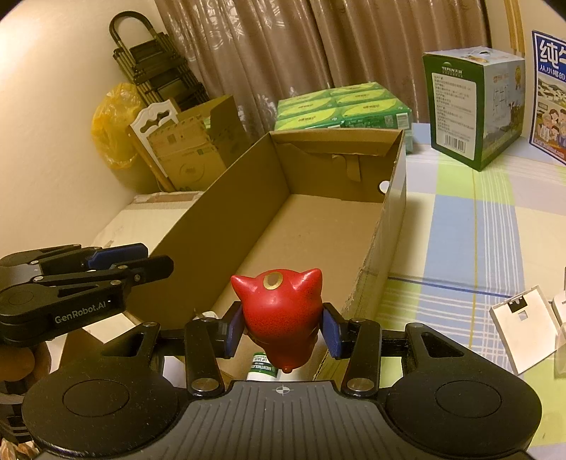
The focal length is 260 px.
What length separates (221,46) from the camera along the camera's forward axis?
4.271ft

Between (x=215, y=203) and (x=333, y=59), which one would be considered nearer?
(x=215, y=203)

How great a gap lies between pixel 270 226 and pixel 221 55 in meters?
1.545

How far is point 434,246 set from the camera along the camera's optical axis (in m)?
0.314

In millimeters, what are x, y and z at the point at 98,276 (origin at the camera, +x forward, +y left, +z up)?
(131, 111, -19)

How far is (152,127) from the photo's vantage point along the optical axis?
46.80 inches

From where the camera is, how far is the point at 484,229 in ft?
0.984

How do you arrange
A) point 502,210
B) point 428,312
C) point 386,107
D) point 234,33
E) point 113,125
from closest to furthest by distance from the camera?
point 428,312, point 502,210, point 386,107, point 113,125, point 234,33

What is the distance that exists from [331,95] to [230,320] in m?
0.592

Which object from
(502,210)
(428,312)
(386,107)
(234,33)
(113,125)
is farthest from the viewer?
(234,33)

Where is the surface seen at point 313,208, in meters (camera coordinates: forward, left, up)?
(0.434, -0.051, 0.060)

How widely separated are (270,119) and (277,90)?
22.2cm

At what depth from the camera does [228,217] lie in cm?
35.7

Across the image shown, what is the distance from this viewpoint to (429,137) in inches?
19.22

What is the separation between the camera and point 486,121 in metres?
0.308

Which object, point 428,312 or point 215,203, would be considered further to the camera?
point 215,203

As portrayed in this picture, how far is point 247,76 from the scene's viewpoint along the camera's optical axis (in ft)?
4.649

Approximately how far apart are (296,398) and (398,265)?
300 mm

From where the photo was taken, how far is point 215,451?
37mm

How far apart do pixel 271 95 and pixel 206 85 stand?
522 mm

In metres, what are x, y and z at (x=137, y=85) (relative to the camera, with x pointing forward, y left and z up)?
(1.220, 0.888, 0.973)

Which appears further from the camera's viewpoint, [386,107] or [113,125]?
[113,125]

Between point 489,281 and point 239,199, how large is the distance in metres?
0.355
